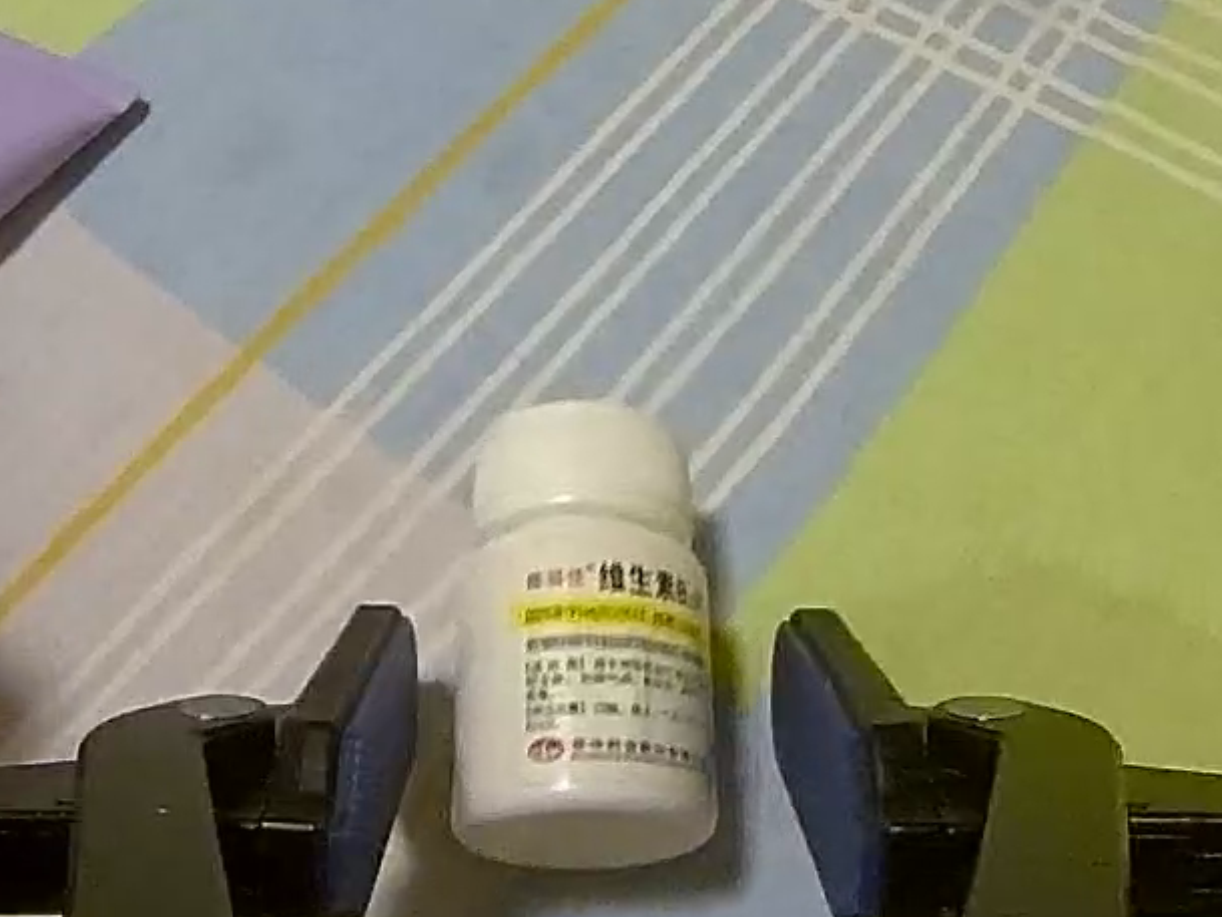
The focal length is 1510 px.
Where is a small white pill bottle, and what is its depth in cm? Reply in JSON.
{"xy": [578, 721], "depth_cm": 12.6}
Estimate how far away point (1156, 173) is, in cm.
20.6
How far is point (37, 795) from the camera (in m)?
0.09
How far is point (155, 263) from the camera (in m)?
0.21
